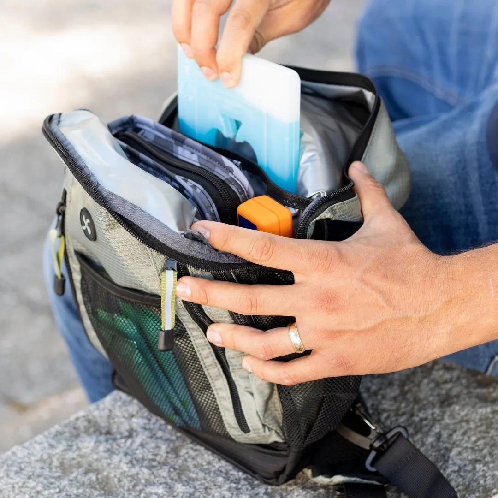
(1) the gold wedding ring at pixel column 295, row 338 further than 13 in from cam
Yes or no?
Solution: yes
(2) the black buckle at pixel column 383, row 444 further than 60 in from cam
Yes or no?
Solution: no
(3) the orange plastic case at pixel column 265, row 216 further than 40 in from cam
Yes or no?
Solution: no
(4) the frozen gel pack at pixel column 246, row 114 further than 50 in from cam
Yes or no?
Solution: no
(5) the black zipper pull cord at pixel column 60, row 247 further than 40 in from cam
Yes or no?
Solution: no
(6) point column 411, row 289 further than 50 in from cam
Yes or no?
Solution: no
